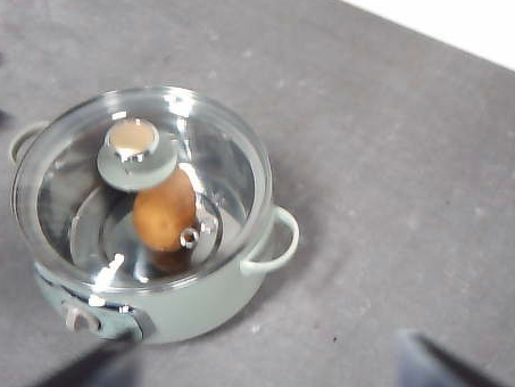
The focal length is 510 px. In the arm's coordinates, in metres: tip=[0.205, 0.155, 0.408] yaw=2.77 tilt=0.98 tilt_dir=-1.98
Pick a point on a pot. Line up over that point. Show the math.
Pot: pixel (194, 312)
Where the gripper would land: below the image
Error right in the image ≈ -0.048 m
Error up in the image ≈ 0.161 m
Image right, in the arm's axes = (cos(yaw), sin(yaw)) = (cos(2.77), sin(2.77)) = (-0.932, 0.363)
Image up, in the arm's axes = (-sin(yaw), cos(yaw)) = (-0.363, -0.932)
Move = error right × image right + error up × image up = -0.048 × (-0.932, 0.363) + 0.161 × (-0.363, -0.932) = (-0.014, -0.167) m
New position = tip + move = (0.205, 0.155) + (-0.014, -0.167) = (0.191, -0.012) m
Distance to move = √((-0.014)² + (-0.167)²) = 0.168 m
Lined up already (within 0.02 m)? 0.168 ≥ 0.02, so no
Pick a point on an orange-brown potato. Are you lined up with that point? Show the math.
Orange-brown potato: pixel (165, 213)
Where the gripper would land: below the image
Error right in the image ≈ -0.083 m
Error up in the image ≈ 0.253 m
Image right, in the arm's axes = (cos(yaw), sin(yaw)) = (cos(2.77), sin(2.77)) = (-0.932, 0.363)
Image up, in the arm's axes = (-sin(yaw), cos(yaw)) = (-0.363, -0.932)
Move = error right × image right + error up × image up = -0.083 × (-0.932, 0.363) + 0.253 × (-0.363, -0.932) = (-0.014, -0.266) m
New position = tip + move = (0.205, 0.155) + (-0.014, -0.266) = (0.191, -0.111) m
Distance to move = √((-0.014)² + (-0.266)²) = 0.266 m
Lined up (within 0.02 m)? 0.266 ≥ 0.02, so no
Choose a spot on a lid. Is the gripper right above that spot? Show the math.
Lid: pixel (229, 163)
Where the gripper would land: below the image
Error right in the image ≈ -0.024 m
Error up in the image ≈ 0.321 m
Image right, in the arm's axes = (cos(yaw), sin(yaw)) = (cos(2.77), sin(2.77)) = (-0.932, 0.363)
Image up, in the arm's axes = (-sin(yaw), cos(yaw)) = (-0.363, -0.932)
Move = error right × image right + error up × image up = -0.024 × (-0.932, 0.363) + 0.321 × (-0.363, -0.932) = (-0.094, -0.308) m
New position = tip + move = (0.205, 0.155) + (-0.094, -0.308) = (0.111, -0.153) m
Distance to move = √((-0.094)² + (-0.308)²) = 0.322 m
Lined up (within 0.02 m)? 0.322 ≥ 0.02, so no
